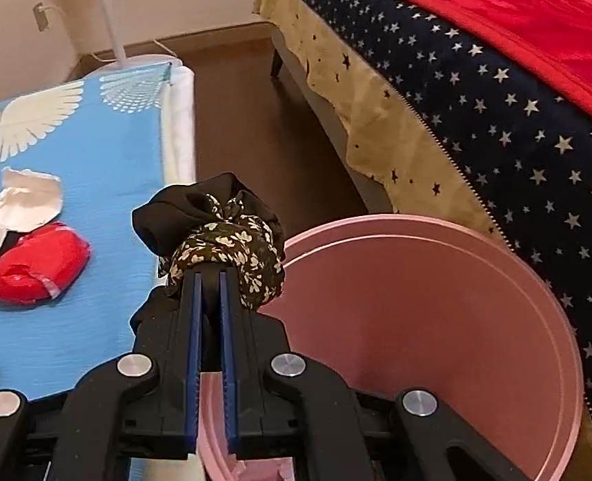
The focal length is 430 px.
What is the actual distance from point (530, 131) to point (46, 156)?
1.528 feet

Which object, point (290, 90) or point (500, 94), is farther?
point (290, 90)

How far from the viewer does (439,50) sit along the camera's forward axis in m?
0.331

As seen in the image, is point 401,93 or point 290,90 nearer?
point 401,93

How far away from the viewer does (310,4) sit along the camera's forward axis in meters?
0.670

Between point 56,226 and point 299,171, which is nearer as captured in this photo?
point 56,226

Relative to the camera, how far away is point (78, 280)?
282 mm

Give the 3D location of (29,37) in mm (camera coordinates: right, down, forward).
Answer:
(-754, -578, 940)

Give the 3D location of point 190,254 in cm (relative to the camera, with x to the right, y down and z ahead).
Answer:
(-3.1, 0.5, 12.3)

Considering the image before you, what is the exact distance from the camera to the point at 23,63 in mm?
904

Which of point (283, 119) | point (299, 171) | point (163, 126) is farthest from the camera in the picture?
point (283, 119)

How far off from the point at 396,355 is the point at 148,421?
36.4cm

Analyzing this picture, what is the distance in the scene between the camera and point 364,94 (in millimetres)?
487

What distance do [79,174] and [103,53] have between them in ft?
4.168

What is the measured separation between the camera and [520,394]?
0.277m

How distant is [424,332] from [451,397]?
0.251ft

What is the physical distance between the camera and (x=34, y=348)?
23.9cm

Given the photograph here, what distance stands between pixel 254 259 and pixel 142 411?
0.227ft

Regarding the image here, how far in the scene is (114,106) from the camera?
0.457 metres

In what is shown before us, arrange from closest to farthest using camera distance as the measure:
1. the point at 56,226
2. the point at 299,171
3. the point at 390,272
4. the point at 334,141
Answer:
1. the point at 56,226
2. the point at 390,272
3. the point at 334,141
4. the point at 299,171

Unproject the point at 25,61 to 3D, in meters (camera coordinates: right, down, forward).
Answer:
(-0.737, -0.487, 0.922)

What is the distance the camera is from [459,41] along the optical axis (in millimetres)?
311

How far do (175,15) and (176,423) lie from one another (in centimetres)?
160.2
